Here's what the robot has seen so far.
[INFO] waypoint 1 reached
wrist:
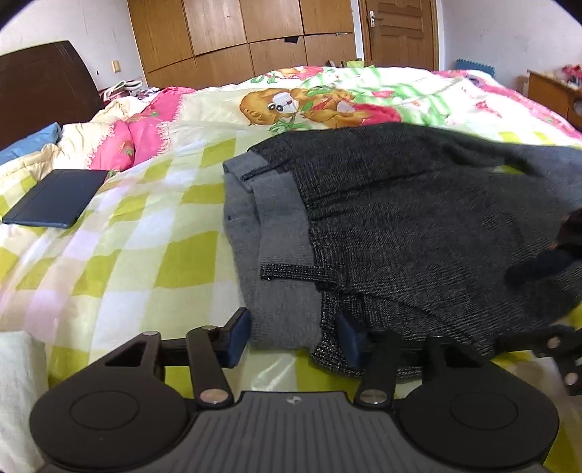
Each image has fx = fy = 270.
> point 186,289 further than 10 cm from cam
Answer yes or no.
Yes.
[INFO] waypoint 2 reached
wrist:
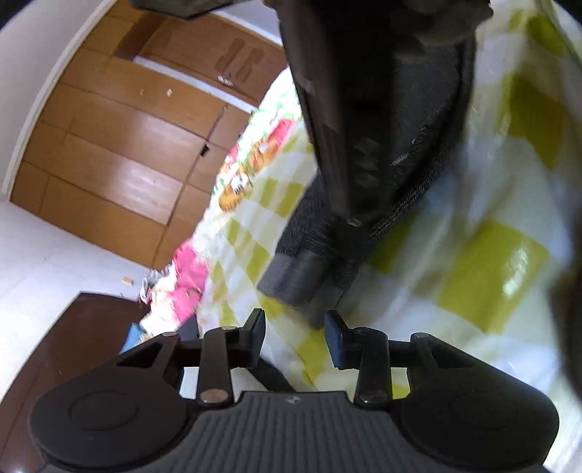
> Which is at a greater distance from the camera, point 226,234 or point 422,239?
point 226,234
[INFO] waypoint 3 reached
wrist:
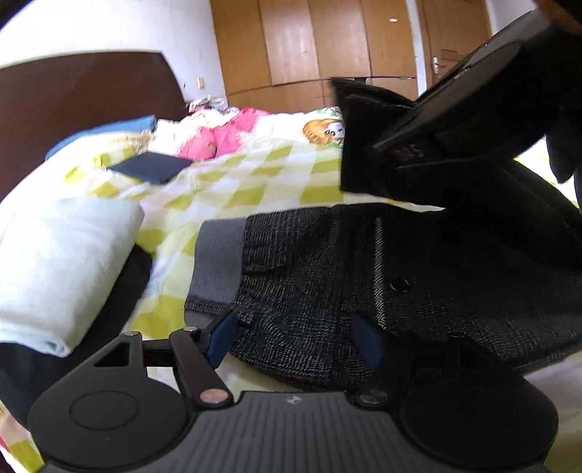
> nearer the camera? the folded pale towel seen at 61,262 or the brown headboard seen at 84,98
folded pale towel
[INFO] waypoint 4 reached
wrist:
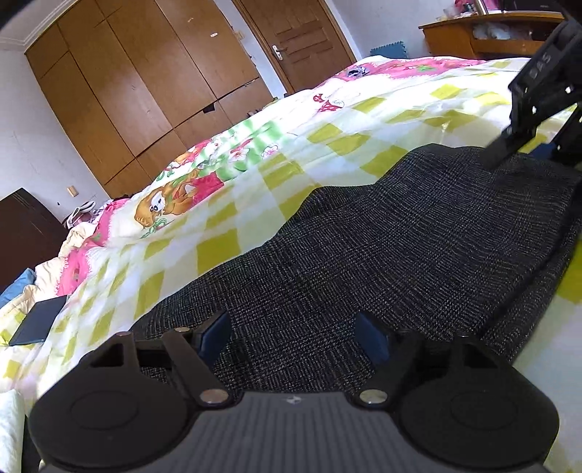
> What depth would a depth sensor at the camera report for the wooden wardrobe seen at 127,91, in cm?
159.8
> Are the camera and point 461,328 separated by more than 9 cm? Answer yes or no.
Yes.
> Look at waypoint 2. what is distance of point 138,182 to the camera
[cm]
201.1
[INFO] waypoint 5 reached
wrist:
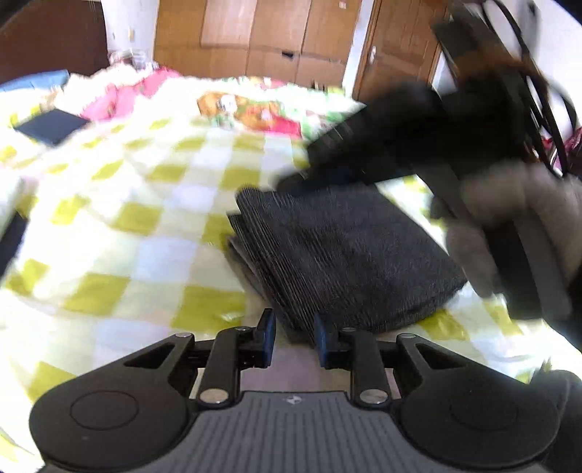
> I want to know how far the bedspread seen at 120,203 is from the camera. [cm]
29.3
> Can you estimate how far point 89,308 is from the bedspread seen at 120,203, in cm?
16.4
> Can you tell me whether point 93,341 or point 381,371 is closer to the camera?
point 381,371
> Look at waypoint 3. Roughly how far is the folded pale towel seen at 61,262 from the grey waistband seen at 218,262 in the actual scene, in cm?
16.3
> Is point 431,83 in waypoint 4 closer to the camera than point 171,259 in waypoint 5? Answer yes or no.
No.
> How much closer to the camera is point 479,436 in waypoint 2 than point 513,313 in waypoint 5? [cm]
7.7
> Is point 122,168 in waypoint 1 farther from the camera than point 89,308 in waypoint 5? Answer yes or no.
Yes.
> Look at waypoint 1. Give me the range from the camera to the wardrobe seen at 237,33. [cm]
146.3
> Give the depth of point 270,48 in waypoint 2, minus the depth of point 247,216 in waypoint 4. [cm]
218.0
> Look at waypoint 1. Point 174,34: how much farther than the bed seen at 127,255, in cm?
114.2
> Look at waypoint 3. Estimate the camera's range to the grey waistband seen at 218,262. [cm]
19.7
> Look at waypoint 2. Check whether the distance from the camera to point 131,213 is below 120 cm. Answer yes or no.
No.
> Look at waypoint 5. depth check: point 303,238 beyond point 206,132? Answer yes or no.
No.
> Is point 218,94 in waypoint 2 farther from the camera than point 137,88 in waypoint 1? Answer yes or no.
Yes.
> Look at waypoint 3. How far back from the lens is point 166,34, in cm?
114.2
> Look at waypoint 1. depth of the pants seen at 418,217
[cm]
21.0
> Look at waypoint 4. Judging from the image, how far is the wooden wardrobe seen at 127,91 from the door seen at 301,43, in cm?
173.3
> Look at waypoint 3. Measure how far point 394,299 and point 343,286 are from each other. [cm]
3.4
